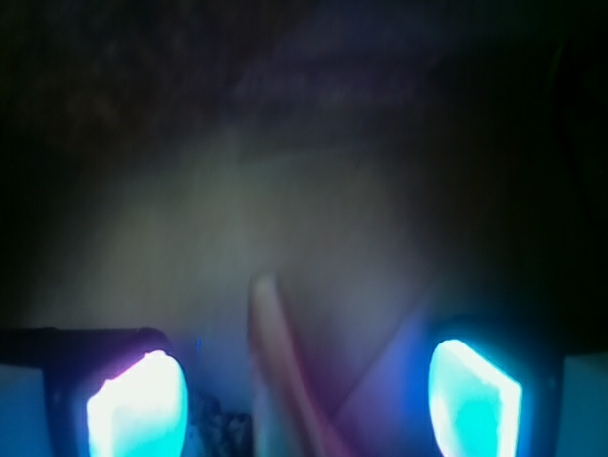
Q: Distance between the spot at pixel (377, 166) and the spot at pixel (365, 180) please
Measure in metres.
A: 0.004 m
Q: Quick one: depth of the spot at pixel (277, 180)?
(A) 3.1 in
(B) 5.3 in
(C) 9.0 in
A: (A)
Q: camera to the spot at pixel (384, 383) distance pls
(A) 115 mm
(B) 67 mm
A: (B)
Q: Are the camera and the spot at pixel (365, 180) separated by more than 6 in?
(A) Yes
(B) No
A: (B)
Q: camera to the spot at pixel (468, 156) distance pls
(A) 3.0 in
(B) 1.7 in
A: (A)
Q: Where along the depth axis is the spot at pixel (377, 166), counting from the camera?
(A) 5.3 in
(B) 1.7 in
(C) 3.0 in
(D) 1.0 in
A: (C)
